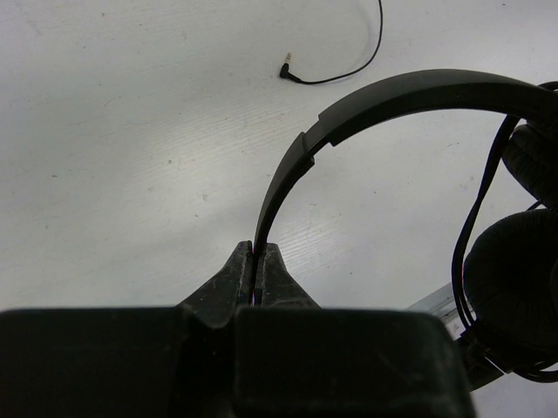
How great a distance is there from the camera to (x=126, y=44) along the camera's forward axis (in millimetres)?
301

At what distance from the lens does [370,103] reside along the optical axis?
0.328 feet

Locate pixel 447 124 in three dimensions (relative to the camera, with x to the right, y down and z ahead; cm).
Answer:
(21.3, -10.6, 41.3)

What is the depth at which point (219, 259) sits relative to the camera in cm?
32.7

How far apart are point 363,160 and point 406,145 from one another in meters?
0.062

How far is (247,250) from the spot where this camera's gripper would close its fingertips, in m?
0.017

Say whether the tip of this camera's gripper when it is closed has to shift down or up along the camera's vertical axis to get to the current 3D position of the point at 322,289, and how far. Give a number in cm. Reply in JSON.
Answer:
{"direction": "down", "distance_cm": 6.5}

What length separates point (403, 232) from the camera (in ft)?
1.290

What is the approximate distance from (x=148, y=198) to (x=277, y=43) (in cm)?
20.1

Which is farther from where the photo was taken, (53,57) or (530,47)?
(530,47)

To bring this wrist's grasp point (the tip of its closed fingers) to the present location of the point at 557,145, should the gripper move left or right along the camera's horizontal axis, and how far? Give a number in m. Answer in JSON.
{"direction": "right", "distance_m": 0.100}

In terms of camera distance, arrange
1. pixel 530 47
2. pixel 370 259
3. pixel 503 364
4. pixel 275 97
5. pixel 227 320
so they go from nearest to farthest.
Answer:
1. pixel 227 320
2. pixel 503 364
3. pixel 275 97
4. pixel 370 259
5. pixel 530 47

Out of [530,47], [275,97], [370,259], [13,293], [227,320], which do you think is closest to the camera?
[227,320]

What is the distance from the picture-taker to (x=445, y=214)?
41.3cm

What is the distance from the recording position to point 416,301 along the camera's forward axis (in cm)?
39.9

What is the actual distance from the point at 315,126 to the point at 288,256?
0.249 m

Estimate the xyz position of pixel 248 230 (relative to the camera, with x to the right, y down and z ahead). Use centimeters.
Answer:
(-2.3, 1.8, 33.6)

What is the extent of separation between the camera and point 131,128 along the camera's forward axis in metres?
0.303

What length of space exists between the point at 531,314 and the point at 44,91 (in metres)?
0.367

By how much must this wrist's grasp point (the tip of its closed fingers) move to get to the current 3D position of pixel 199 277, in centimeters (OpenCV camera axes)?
(-6.3, 4.4, 17.2)

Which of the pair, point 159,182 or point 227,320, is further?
point 159,182

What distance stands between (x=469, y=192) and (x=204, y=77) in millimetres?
342

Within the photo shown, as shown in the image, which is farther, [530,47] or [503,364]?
[530,47]

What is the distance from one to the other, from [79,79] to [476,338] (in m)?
0.343

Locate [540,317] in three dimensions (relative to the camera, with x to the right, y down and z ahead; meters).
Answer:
(0.124, 0.049, 0.157)

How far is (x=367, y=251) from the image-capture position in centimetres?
37.8

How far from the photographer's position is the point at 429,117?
0.405 m
